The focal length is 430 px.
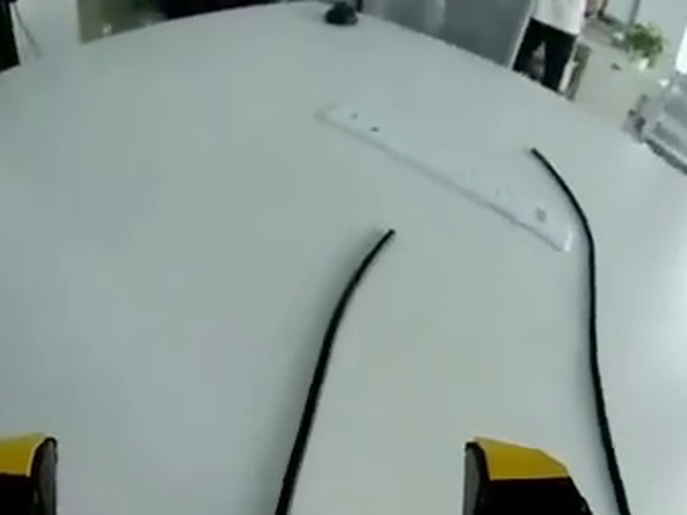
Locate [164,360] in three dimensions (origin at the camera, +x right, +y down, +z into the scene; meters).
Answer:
(-0.096, 0.058, 0.216)

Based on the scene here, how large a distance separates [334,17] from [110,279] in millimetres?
789

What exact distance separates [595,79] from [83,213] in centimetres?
323.4

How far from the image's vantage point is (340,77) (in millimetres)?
573

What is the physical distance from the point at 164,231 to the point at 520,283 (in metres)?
0.28

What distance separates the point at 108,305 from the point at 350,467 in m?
0.17

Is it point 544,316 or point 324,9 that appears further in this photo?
point 324,9

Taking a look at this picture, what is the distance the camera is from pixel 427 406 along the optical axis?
0.772ft

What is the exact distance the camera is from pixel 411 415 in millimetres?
230

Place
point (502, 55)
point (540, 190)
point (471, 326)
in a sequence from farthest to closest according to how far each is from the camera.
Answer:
point (502, 55) → point (540, 190) → point (471, 326)

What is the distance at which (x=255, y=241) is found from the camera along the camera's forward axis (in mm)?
300

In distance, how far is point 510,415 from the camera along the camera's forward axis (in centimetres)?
24.2

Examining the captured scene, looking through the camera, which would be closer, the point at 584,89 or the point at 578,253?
the point at 578,253

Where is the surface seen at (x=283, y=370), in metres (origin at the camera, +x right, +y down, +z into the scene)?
(-0.032, 0.063, 0.232)

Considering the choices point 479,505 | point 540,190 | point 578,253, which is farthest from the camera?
point 540,190

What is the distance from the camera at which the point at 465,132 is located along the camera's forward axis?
1.721ft

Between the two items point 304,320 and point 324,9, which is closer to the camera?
point 304,320

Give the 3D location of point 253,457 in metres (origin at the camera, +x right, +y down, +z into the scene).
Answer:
(-0.040, 0.099, 0.192)

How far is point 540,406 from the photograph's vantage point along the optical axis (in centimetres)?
25.0

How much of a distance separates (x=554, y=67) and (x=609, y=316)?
8.053ft

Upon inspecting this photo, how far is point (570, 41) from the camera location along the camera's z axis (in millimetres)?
2074

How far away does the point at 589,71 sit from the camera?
2483 millimetres

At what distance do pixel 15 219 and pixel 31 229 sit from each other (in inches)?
0.93
